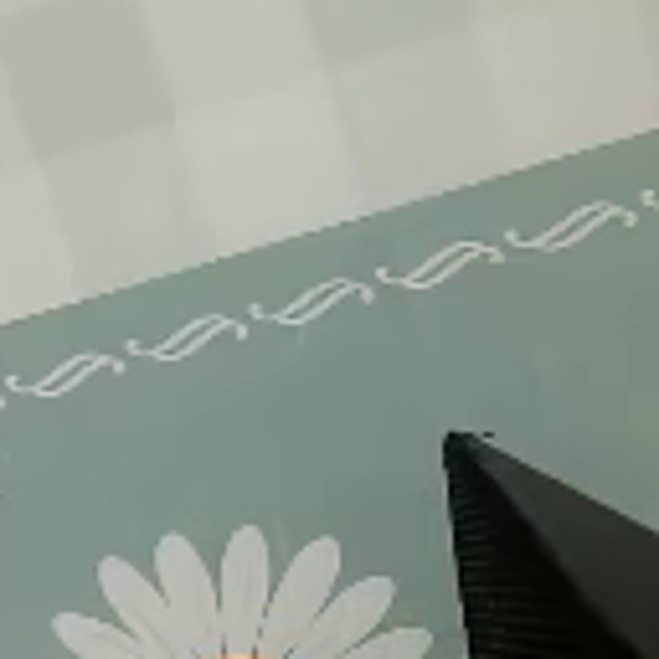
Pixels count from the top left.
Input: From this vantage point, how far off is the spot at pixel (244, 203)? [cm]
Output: About 32.3 centimetres.
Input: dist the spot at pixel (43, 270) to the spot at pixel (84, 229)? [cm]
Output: About 1.6 centimetres.
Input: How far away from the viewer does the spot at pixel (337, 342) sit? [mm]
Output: About 335 millimetres.
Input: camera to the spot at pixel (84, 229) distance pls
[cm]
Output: About 32.4 centimetres.
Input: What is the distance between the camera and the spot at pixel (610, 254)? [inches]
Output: About 13.0 inches.
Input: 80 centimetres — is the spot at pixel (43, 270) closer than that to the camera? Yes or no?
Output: Yes.
